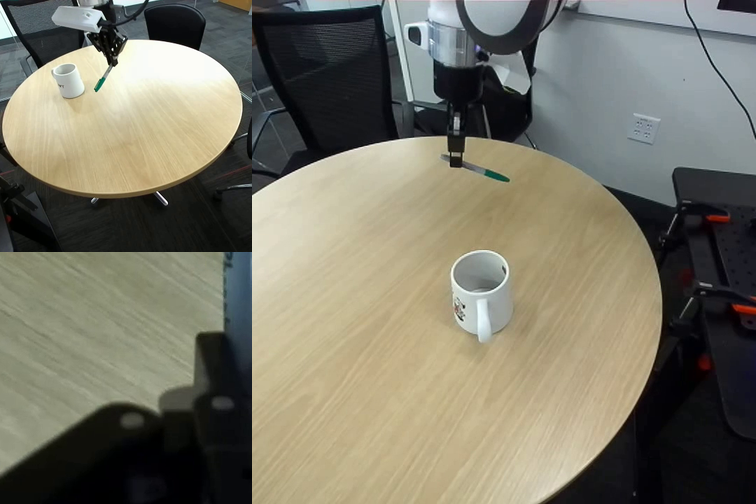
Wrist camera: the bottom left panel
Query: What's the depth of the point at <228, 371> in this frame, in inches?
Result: Somewhere near 5.7 inches.
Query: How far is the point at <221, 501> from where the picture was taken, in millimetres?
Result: It's roughly 94 millimetres from the lens.
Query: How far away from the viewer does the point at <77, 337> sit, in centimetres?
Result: Somewhere near 33.9 centimetres.
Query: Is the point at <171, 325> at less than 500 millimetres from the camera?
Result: Yes.
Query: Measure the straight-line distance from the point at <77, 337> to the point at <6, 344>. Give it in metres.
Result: That's roughly 0.038 metres.
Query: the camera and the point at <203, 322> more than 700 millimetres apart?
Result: No.
